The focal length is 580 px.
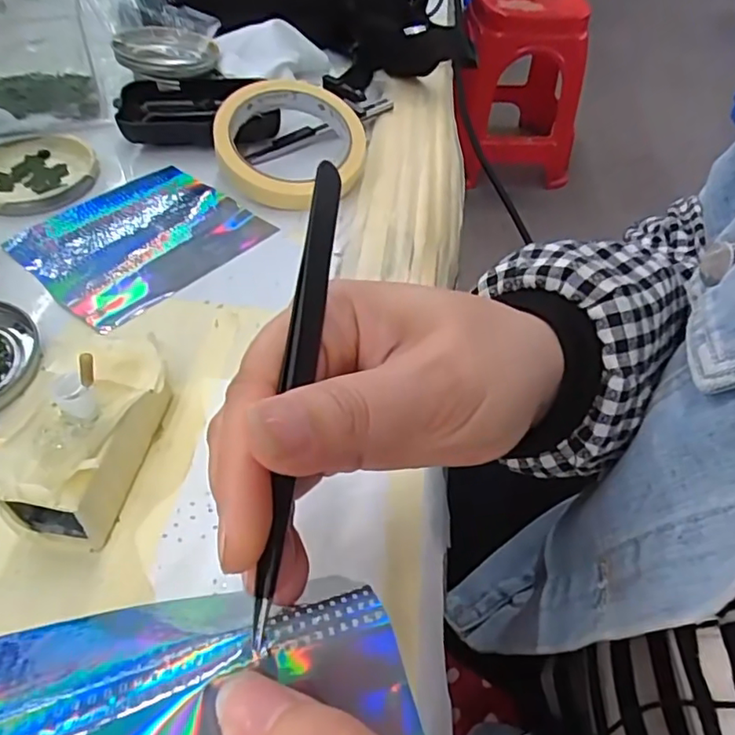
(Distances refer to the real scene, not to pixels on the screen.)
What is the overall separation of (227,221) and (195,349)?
0.107 meters

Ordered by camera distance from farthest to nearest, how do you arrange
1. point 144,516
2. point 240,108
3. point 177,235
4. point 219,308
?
point 240,108 > point 177,235 > point 219,308 > point 144,516

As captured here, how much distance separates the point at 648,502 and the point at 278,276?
221 mm

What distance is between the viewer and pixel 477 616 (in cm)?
37.6

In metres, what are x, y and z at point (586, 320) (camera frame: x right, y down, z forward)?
(0.080, -0.017, 0.211)

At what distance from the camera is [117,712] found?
117 millimetres

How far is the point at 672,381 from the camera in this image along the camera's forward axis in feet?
0.709

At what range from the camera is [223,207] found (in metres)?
0.372

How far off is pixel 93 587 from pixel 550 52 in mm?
1878

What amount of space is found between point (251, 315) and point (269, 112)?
17.9 centimetres

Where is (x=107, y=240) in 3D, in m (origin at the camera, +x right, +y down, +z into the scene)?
(-0.154, -0.075, 0.344)

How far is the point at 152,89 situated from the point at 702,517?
1.419ft

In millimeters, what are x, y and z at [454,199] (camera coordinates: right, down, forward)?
(60, -117, 402)

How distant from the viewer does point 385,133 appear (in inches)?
17.23

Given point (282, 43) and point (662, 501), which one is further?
point (282, 43)

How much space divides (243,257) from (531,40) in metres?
1.628

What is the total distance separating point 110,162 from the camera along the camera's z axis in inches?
17.84

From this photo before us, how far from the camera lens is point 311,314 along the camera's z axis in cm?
16.2

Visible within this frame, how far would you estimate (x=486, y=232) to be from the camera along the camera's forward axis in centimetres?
158.6

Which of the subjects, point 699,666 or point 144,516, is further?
point 144,516

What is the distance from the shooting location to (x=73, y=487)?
205 millimetres

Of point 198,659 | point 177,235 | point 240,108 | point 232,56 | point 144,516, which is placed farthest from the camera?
point 232,56
